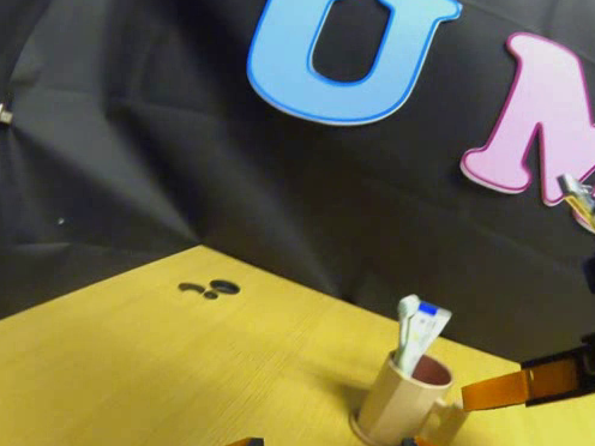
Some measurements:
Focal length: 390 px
Depth of the cup at pixel column 402, row 399 from the viewer (metres)? Digits only.
0.334
In this image, which is closer: the coaster at pixel column 368, row 440 or point column 462, row 228?
coaster at pixel column 368, row 440
Can you tell how far point column 80, row 411 is from the camera (metres)? Digits only.
0.281
